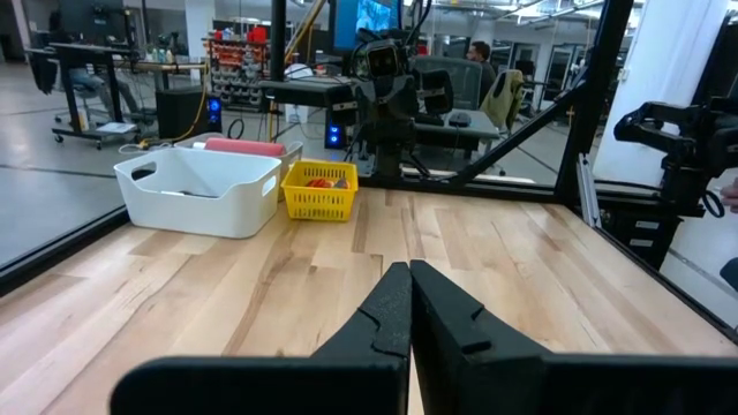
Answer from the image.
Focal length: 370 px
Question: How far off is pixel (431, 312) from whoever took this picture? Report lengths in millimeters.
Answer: 75mm

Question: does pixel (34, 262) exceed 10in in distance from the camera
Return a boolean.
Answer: true

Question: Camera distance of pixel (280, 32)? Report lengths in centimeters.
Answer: 116.6cm

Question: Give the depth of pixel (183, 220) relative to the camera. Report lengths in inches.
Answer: 19.5in

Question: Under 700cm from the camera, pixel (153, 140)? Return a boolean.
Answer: true

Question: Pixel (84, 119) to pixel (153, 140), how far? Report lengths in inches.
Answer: 26.9in

